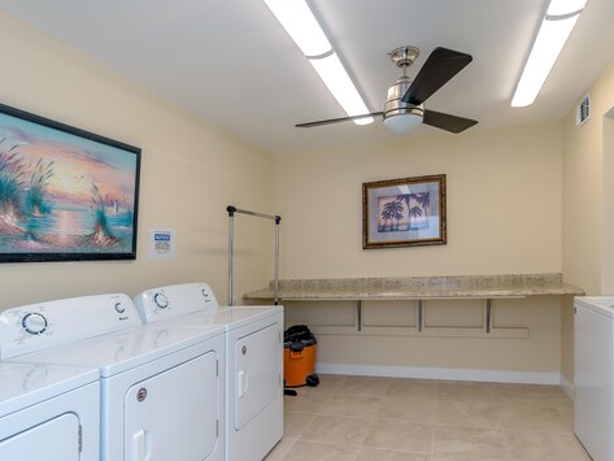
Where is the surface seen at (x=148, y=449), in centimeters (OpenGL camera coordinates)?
(-61, -84, -146)

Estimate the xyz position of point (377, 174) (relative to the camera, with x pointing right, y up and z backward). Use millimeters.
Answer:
(758, 592, -4078)

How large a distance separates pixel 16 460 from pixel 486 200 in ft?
12.5

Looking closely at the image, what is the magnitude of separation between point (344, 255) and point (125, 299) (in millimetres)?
2483

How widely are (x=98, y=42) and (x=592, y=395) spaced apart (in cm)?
350

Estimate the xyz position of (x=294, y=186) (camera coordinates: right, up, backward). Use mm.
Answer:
(-142, 499, -4400)

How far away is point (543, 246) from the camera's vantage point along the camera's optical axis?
3.51 m

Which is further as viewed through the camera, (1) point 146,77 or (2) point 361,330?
(2) point 361,330

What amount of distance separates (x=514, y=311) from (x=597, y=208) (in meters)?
1.38

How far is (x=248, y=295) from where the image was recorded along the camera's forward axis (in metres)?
3.75

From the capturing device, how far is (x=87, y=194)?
2.22 metres

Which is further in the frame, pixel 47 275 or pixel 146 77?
pixel 146 77

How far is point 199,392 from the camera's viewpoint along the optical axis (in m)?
1.78

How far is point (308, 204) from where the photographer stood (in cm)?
434

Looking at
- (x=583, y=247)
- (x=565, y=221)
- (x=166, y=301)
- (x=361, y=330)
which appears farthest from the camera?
(x=361, y=330)

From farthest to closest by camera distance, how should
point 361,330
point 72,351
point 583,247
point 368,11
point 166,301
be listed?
point 361,330
point 583,247
point 166,301
point 368,11
point 72,351

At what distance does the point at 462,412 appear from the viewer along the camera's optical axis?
2.95 meters

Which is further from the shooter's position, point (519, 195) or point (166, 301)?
point (519, 195)

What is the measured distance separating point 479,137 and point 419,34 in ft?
6.58

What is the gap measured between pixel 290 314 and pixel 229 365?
231cm

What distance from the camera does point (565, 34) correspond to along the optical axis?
1891 mm

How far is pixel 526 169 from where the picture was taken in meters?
3.58

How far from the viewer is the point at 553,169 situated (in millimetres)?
3501
